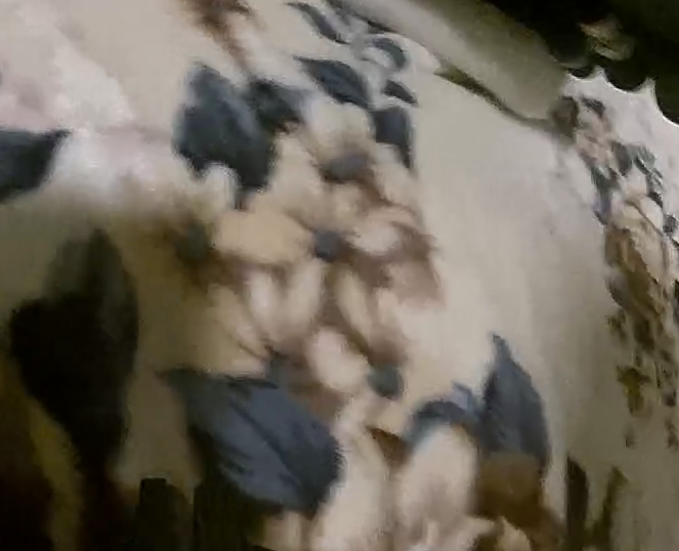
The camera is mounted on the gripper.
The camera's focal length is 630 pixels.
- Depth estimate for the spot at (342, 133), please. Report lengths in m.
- 0.199 m
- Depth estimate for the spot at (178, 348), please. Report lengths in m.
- 0.142 m
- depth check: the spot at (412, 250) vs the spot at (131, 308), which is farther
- The spot at (412, 250)
